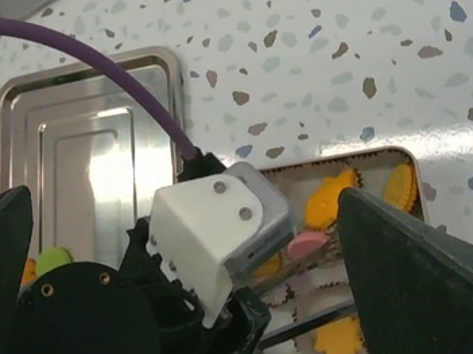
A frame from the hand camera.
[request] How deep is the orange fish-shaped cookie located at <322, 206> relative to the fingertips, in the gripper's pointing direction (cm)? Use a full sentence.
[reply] Moving straight along its axis, the tool tip reaches the level of the orange fish-shaped cookie located at <322, 206> after 17.2 centimetres.
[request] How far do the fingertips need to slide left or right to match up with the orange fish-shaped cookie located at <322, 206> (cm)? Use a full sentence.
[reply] Compared with the fingertips, the orange fish-shaped cookie located at <322, 206> sits off to the side by 12.0 centimetres right.
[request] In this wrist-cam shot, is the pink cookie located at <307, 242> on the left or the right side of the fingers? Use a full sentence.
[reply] To center on the pink cookie located at <307, 242>, the arm must translate right.
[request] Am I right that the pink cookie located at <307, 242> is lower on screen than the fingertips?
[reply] Yes.
